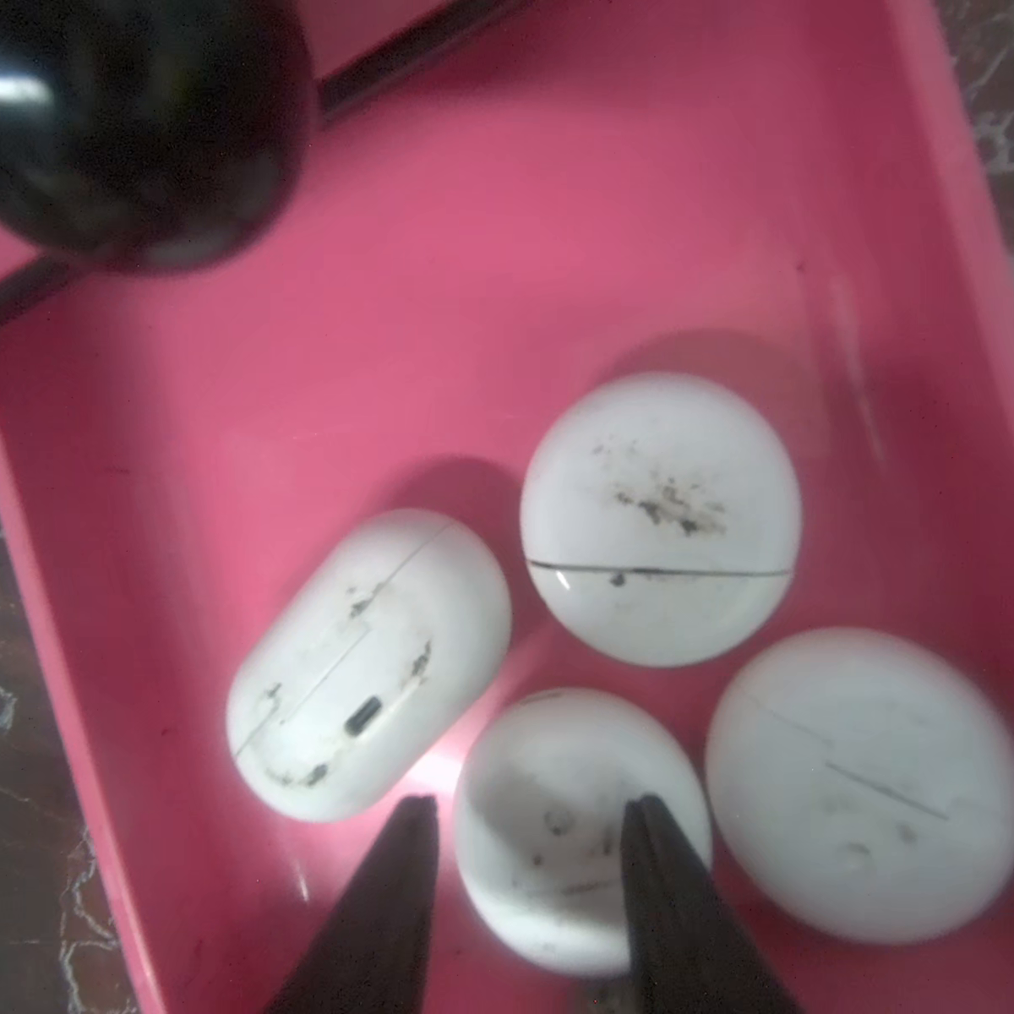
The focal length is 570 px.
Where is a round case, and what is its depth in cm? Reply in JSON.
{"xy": [553, 878], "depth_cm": 10.0}
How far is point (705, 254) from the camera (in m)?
0.11
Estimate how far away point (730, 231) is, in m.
0.11
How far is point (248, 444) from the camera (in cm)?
13.4
